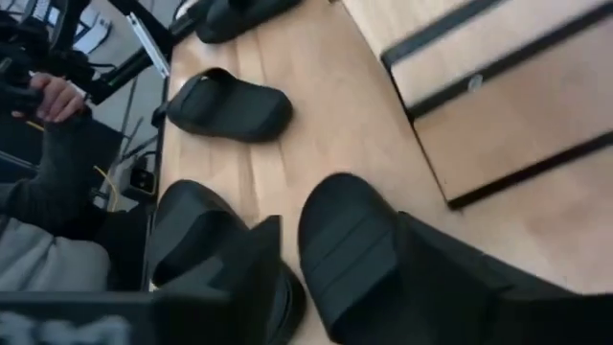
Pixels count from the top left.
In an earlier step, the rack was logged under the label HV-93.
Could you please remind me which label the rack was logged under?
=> HV-93
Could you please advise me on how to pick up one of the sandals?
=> Grip it gently by the strap or the edge of the sole, and lift it slowly so it doesn't knock the others.
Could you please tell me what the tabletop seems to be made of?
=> It seems to be made of light-coloured wood.
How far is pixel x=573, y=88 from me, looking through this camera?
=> It's roughly 0.273m from the lens.
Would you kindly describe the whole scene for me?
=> Several dark slip-on sandals are lying on a light surface, with a rack-like item with dark bars at the upper right. On the left, part of a person is visible, with a hand near some black equipment. The dark shapes along the bottom edge look like the gripper's own jaws.
